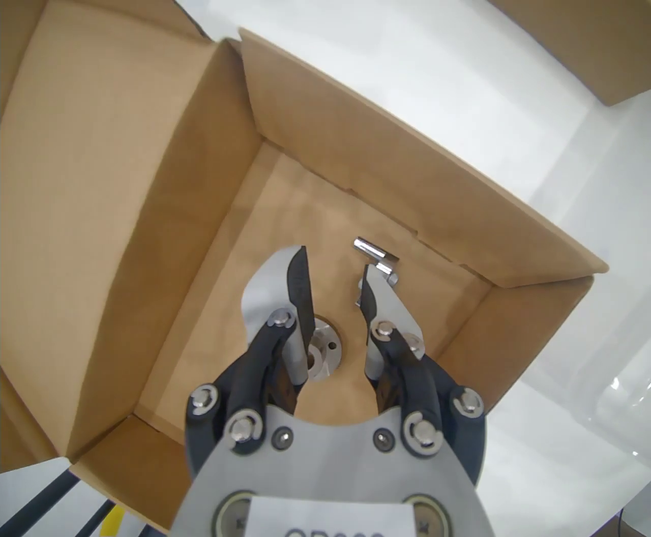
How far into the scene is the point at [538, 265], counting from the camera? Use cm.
The camera is 12.5 cm from the point at [538, 265].
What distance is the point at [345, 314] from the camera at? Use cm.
It's roughly 19.1 cm from the lens.
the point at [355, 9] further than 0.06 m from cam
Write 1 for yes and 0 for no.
1
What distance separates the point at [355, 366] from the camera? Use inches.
Looks like 7.8 in.
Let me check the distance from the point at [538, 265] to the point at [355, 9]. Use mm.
I'd say 196 mm.
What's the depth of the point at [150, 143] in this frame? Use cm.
Around 11.4 cm.
